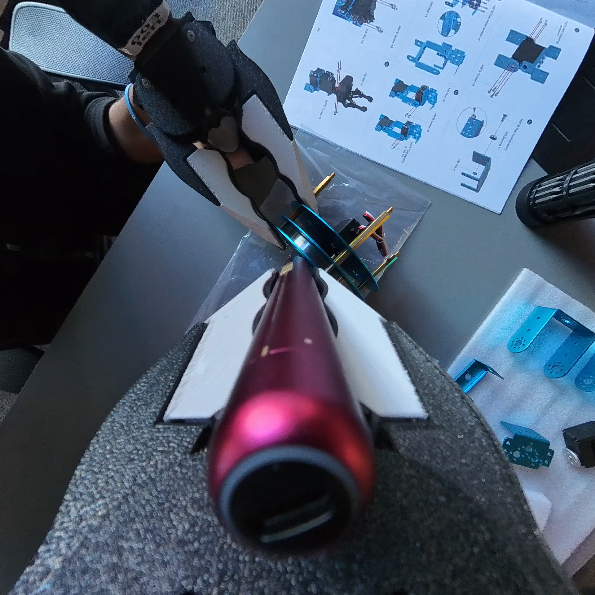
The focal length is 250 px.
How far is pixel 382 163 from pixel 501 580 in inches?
13.23

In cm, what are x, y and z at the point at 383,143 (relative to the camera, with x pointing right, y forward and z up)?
(10.1, 29.4, 18.1)

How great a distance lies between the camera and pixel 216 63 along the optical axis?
173 mm

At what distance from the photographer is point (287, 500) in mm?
40

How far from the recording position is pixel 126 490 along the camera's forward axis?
0.163 ft

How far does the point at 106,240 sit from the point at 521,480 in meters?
0.71

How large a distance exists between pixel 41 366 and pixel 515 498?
48.6 centimetres

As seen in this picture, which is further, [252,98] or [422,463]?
[252,98]

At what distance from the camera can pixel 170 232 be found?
31.4 centimetres

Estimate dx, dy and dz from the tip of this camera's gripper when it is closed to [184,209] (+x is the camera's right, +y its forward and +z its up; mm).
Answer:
(-140, 158, 94)

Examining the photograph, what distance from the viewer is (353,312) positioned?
0.10 meters

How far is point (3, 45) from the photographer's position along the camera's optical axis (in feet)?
3.16

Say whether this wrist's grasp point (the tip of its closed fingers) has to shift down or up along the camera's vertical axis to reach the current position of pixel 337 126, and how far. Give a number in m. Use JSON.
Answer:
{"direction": "up", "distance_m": 0.186}

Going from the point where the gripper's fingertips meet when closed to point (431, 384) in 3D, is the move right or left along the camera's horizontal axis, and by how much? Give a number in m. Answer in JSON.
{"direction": "right", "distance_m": 0.039}

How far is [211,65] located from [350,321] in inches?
8.03

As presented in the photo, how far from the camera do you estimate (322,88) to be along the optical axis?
290 millimetres

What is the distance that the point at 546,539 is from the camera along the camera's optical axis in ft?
1.08

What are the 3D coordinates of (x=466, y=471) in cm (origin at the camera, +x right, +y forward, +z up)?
(3.5, 5.2, -3.7)

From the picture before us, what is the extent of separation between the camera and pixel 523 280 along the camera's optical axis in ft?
0.98

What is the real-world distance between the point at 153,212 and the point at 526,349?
1.538 ft

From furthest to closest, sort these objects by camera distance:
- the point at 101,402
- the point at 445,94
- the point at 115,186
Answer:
the point at 115,186, the point at 101,402, the point at 445,94

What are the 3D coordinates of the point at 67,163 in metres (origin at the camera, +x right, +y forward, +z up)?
(-0.300, 0.325, 0.174)

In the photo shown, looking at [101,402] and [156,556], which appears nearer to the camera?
[156,556]

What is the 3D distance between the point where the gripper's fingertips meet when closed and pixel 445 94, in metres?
0.30

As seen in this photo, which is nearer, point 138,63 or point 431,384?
point 431,384

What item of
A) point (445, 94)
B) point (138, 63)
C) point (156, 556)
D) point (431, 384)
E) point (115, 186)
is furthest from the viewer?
point (115, 186)

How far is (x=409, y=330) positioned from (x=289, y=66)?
0.34 meters
